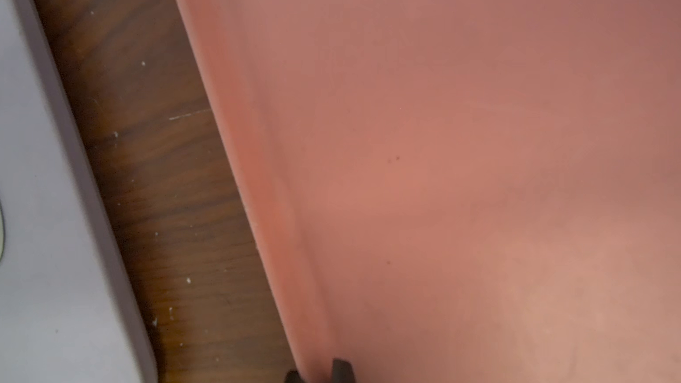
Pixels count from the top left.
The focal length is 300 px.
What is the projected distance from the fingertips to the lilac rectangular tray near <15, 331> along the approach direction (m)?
0.052 m ahead.
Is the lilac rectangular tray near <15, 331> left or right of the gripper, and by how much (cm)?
16.0 cm to the left, more or less.
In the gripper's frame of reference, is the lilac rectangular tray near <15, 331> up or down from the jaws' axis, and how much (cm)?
It's 5.2 cm down.
